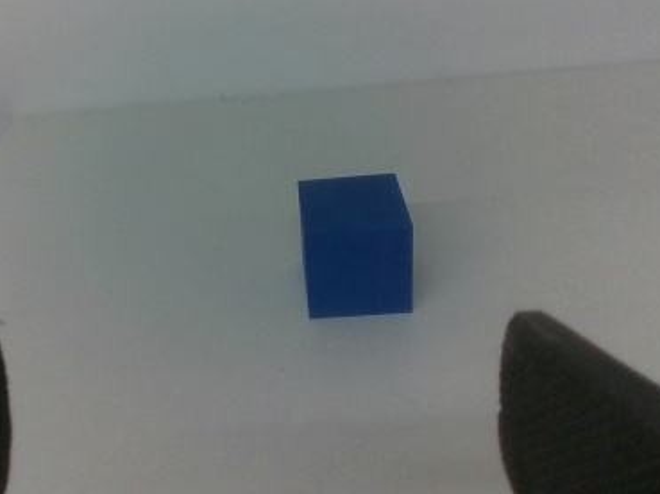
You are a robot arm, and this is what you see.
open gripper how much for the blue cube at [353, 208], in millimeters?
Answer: ~50 mm
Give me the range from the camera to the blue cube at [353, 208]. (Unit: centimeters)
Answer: ~38.3 cm
